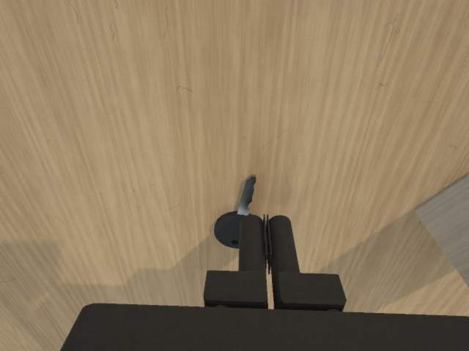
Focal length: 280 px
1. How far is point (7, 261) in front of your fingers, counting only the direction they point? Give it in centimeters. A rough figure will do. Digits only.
1
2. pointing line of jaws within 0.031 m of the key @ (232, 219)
Yes.
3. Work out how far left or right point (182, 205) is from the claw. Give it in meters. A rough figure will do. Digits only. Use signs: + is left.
0.04
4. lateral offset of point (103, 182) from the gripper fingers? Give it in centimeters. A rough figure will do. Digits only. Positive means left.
8
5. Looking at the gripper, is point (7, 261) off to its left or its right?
left
